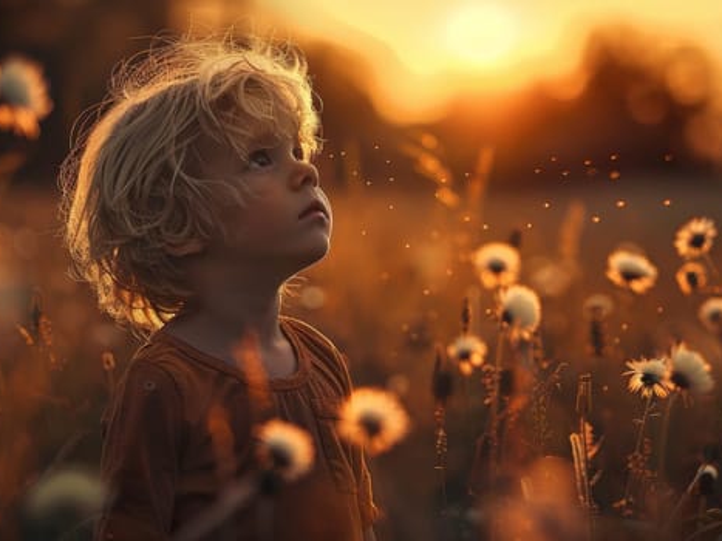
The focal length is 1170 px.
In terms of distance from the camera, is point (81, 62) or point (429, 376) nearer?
point (429, 376)

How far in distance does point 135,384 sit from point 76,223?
1.46 ft

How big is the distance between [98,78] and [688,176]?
620 cm

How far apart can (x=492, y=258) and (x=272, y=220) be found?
38.1 inches

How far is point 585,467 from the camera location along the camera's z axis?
1702 mm

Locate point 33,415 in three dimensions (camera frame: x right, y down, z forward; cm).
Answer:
(-71, 31, 254)

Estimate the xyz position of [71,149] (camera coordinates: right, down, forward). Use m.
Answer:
(-0.54, -0.23, 2.17)

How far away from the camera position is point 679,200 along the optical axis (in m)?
6.84

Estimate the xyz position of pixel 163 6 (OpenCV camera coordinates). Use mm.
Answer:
(-2336, -3112, 13795)

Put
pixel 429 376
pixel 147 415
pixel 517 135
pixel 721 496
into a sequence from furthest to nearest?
pixel 517 135 > pixel 429 376 > pixel 721 496 > pixel 147 415

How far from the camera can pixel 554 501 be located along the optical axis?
1666mm

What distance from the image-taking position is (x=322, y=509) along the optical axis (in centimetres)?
166

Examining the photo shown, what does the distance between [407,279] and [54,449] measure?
1535 mm

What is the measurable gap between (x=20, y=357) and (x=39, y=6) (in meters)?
11.6

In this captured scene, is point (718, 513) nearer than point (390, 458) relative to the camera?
Yes

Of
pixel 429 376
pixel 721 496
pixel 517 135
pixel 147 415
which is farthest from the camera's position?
pixel 517 135

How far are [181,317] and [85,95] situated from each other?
34.1 ft

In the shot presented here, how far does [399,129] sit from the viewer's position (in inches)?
118

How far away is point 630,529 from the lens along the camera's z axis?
2051mm

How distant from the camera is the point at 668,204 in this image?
6.61 ft

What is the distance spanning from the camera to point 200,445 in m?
1.57

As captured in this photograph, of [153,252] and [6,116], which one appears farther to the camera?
[6,116]

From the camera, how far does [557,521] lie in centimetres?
149
